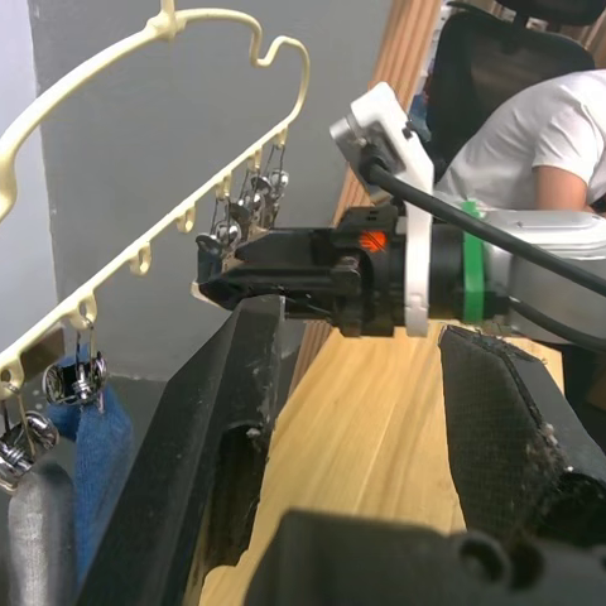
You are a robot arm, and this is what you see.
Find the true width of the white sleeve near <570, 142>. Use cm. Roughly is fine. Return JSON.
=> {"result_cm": 11}
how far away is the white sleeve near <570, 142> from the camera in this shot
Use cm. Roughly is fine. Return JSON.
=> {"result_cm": 90}
